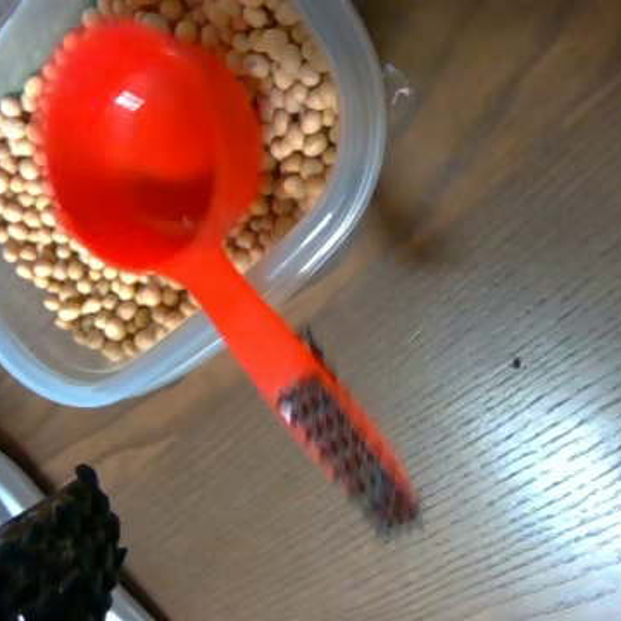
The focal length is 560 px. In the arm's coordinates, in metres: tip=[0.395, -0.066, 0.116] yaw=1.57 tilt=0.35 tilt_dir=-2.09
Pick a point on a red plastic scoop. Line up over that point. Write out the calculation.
Red plastic scoop: pixel (150, 128)
Going straight down, the gripper lands at: (466, 319)
Error right in the picture ≈ -0.083 m
Error up in the picture ≈ 0.067 m
Picture right, in the arm's axes = (cos(yaw), sin(yaw)) = (cos(1.57), sin(1.57)) = (0.001, 1.000)
Picture up, in the arm's axes = (-sin(yaw), cos(yaw)) = (-1.000, 0.001)
Move = error right * picture right + error up * picture up = -0.083 * (0.001, 1.000) + 0.067 * (-1.000, 0.001) = (-0.067, -0.083) m
Target = tip + move = (0.395, -0.066) + (-0.067, -0.083) = (0.328, -0.149) m
Length of the move = sqrt((-0.067)^2 + (-0.083)^2) = 0.107 m
Lined up before the move (within 0.02 m)? 0.107 >= 0.02, so no
